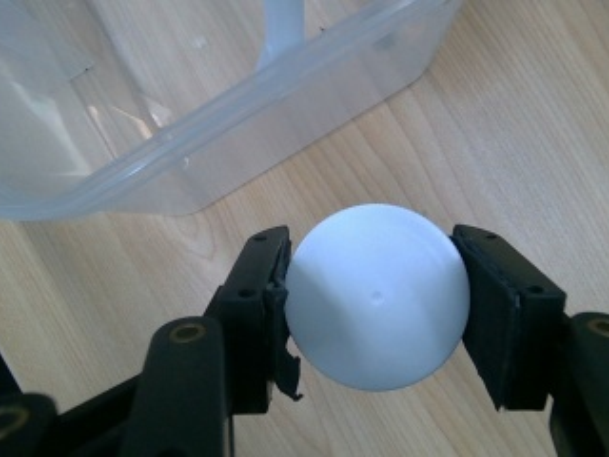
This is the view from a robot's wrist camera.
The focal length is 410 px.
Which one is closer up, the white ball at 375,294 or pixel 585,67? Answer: white ball at 375,294
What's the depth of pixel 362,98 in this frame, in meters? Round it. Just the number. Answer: 0.18
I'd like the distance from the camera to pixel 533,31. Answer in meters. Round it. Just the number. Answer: 0.20
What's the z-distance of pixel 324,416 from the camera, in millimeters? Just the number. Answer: 205
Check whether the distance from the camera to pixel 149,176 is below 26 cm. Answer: Yes.
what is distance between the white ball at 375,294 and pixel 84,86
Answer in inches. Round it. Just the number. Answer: 8
